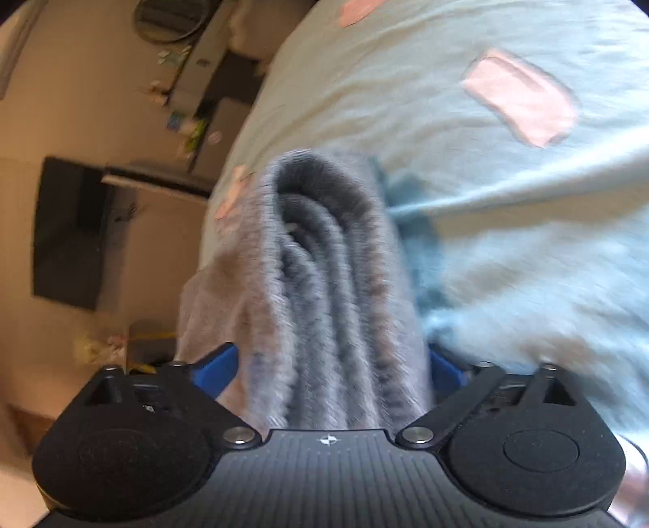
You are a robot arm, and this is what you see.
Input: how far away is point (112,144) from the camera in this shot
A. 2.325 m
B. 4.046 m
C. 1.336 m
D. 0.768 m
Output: C. 1.336 m
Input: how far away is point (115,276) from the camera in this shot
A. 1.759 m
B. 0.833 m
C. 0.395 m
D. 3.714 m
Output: A. 1.759 m
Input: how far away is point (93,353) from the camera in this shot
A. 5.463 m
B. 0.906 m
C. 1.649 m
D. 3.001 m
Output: C. 1.649 m
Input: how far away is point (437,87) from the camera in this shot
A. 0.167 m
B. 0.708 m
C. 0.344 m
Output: A. 0.167 m
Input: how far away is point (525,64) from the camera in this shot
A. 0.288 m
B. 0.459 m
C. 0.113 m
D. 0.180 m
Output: C. 0.113 m
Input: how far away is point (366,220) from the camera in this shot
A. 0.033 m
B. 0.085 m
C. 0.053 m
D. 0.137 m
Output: D. 0.137 m
